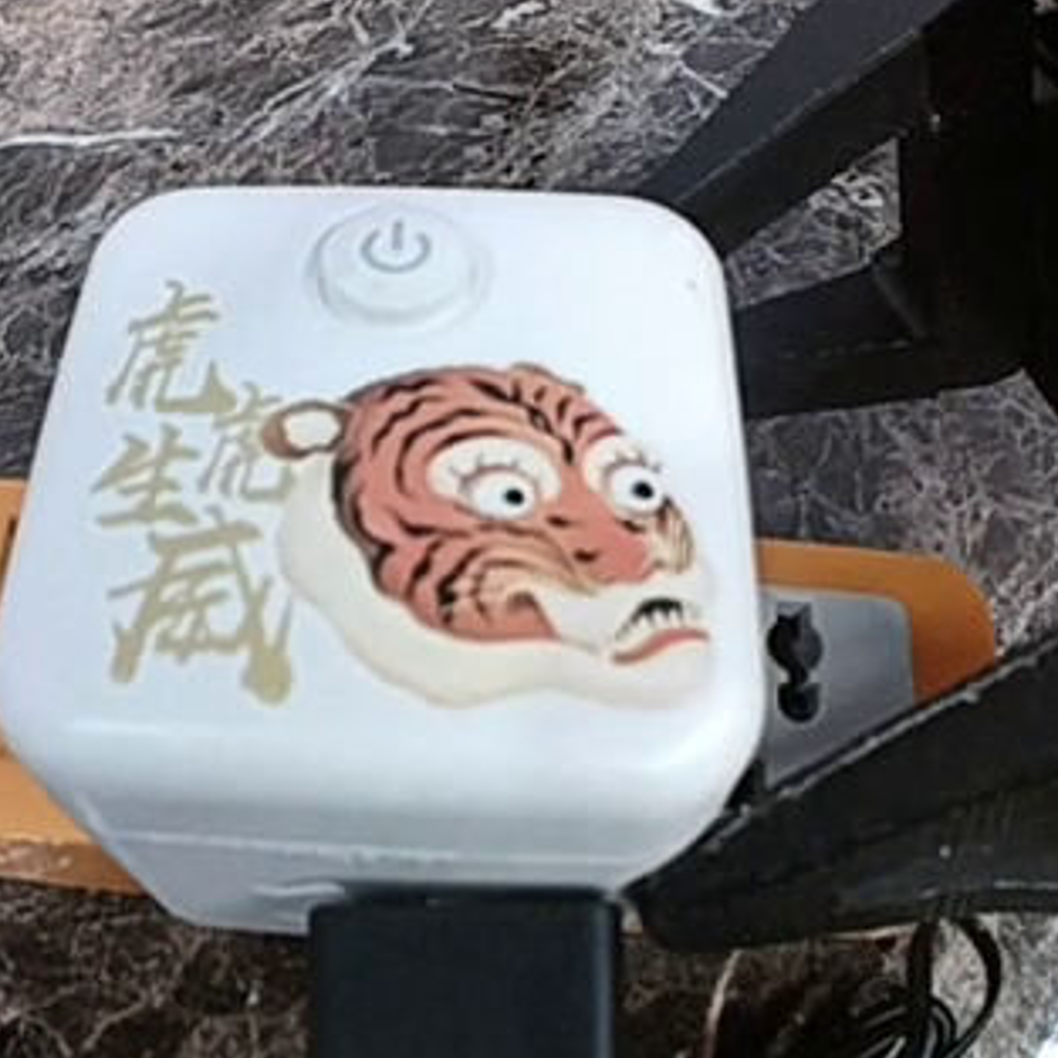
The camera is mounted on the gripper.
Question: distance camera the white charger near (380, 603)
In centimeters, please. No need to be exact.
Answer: 8 centimeters

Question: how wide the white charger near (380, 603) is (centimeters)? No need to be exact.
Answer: 5 centimeters

